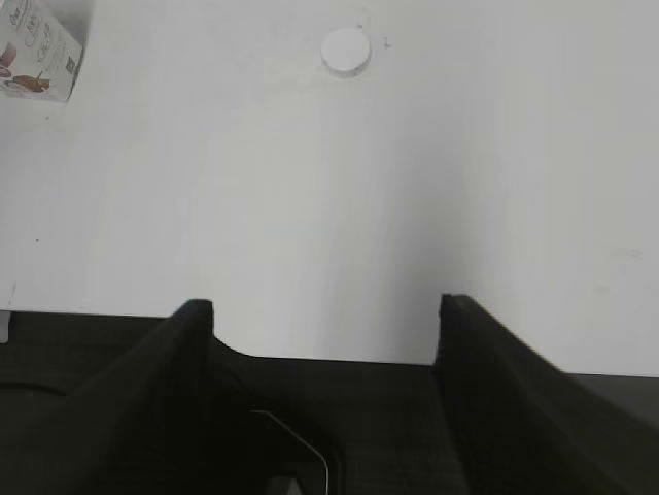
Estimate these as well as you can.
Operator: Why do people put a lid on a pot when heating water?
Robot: A lid keeps the heat in, so the water boils faster.
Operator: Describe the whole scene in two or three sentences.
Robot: A mostly bare white surface fills the view, with a small round white object near the top and part of a printed package in the upper left corner. Two dark, blurry gripper fingers reach in from the bottom. Beyond the near edge of the surface it is dark, with a thin cable visible.
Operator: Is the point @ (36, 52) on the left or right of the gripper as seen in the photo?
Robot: left
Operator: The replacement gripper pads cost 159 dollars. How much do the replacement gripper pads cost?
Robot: 159 dollars
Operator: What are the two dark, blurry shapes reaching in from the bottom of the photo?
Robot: They are the fingers of the gripper.
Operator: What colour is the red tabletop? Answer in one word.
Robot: White
